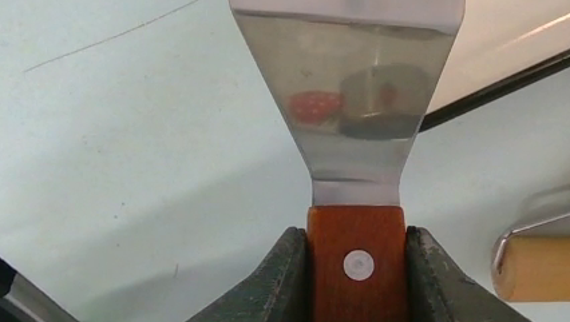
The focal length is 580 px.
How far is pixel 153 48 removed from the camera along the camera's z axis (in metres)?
0.274

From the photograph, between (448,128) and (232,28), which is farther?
(448,128)

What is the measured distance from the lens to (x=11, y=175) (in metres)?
0.316

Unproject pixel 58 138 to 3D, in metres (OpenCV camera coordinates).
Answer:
(-0.111, -0.011, 0.303)

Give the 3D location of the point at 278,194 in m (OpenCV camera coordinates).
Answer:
(-0.002, 0.019, 0.328)

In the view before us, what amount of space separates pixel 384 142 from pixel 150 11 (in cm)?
17.7

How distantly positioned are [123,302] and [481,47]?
26.8cm

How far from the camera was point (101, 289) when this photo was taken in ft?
1.221

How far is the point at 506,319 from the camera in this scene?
0.081 m

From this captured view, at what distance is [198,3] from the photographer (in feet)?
0.852

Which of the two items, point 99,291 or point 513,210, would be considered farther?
point 99,291

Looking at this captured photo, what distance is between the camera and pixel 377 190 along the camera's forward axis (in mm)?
126

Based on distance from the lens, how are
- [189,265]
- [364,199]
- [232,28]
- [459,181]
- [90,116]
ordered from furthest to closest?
[189,265] > [459,181] > [90,116] > [232,28] > [364,199]

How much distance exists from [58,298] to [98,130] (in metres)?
0.135

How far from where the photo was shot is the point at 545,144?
307mm

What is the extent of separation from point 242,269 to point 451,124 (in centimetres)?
15.8

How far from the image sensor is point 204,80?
283mm

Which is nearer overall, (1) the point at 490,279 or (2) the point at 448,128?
(2) the point at 448,128

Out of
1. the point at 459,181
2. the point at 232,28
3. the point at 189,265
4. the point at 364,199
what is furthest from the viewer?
the point at 189,265

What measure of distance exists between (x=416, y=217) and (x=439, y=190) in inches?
0.93

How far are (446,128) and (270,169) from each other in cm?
9.7

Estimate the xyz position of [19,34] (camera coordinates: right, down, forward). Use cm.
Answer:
(-11.4, -5.5, 26.9)

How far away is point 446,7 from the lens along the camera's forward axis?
8.2cm
